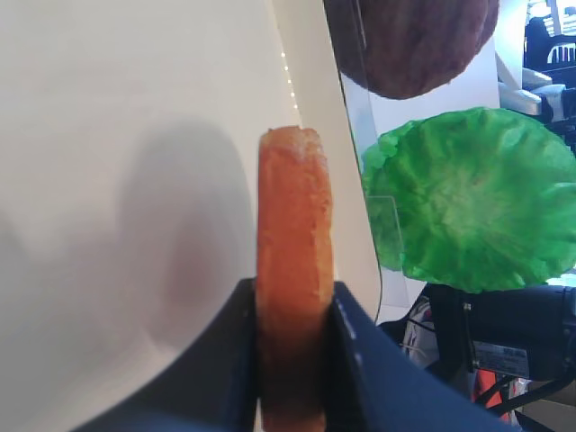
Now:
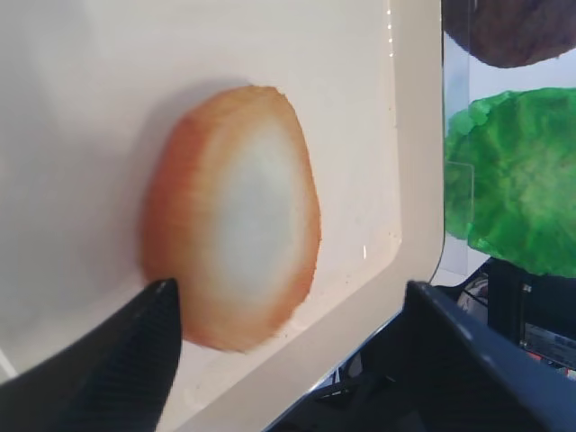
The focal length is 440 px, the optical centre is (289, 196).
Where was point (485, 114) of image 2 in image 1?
[394, 146]
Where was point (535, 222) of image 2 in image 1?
[461, 242]
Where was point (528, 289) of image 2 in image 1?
[468, 307]
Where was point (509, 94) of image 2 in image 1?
[413, 123]
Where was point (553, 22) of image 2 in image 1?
[438, 50]
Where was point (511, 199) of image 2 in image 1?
[435, 223]
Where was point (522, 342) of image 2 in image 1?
[474, 361]
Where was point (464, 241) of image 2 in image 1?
[400, 272]
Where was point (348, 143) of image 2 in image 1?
hidden
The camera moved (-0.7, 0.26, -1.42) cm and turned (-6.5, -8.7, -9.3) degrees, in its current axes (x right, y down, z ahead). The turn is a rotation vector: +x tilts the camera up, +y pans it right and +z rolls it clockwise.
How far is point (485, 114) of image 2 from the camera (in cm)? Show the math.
In image 1: (394, 146)
Lens distortion: small
With the camera's turn undone = (394, 146) rotated by (6.5, 8.7, 9.3) degrees = (482, 115)
Disparity in x = 482 - 485 = -3 px, too small to triangulate
Depth ~ 26.7 cm
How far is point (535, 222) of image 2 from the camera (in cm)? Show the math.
In image 1: (461, 242)
Lens distortion: small
With the camera's turn undone = (461, 242) rotated by (6.5, 8.7, 9.3) degrees = (535, 228)
Disparity in y = 228 - 222 = 6 px, too small to triangulate
Depth ~ 27.5 cm
